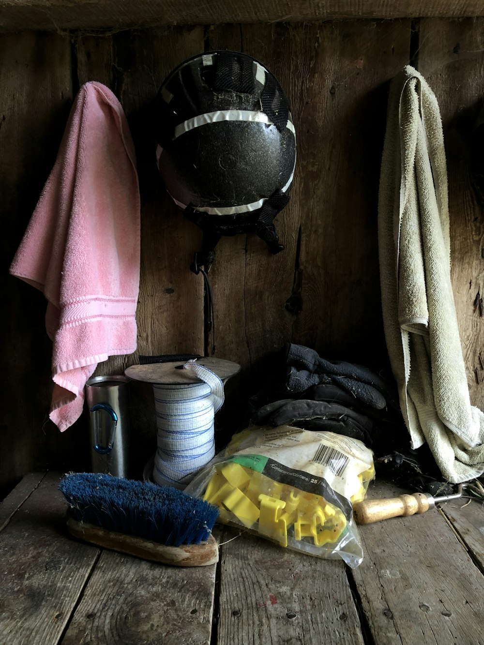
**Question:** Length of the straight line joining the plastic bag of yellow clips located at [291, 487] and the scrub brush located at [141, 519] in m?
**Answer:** 0.187

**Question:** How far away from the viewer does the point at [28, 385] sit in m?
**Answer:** 1.028

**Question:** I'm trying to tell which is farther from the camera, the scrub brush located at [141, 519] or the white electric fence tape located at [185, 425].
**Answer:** white electric fence tape

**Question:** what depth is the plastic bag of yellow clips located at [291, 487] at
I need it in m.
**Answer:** 0.785

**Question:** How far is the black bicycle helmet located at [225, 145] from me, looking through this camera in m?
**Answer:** 0.817

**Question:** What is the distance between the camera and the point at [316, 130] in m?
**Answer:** 0.964

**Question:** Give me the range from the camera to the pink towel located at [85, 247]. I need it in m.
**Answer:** 0.885

